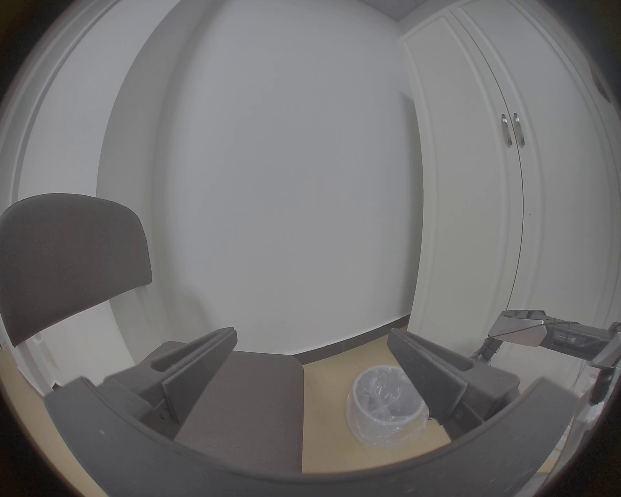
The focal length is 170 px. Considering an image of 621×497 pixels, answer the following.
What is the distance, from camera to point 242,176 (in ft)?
1.82

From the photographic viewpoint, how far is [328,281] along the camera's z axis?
0.75m

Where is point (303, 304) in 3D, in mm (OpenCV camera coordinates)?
(-32, 249, 722)

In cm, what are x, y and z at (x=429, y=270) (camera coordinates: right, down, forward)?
(50.5, 9.5, 62.0)

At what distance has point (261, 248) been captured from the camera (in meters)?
0.62

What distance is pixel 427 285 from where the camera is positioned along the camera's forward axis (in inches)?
24.71

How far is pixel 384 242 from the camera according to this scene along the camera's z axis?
0.84 meters

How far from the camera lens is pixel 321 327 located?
77.7 centimetres

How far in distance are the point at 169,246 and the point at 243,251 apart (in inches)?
11.03

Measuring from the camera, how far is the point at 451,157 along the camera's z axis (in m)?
0.47

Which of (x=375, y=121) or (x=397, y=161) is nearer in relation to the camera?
(x=375, y=121)

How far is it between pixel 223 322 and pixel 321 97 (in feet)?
3.52

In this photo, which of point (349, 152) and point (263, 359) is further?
point (349, 152)

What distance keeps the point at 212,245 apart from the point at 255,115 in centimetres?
52.7

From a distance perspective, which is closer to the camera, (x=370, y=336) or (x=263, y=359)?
(x=263, y=359)

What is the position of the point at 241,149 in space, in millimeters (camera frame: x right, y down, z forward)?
(-255, -369, 535)

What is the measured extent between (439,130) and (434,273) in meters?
0.59

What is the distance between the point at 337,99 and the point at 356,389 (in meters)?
1.17

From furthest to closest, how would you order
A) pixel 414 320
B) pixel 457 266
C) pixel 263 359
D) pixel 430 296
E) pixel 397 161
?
pixel 397 161 → pixel 414 320 → pixel 430 296 → pixel 457 266 → pixel 263 359

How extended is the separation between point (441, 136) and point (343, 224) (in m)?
0.57

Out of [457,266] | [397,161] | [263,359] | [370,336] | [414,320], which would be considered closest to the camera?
[263,359]

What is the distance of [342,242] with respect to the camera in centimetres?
74.5

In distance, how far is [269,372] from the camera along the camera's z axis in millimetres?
286
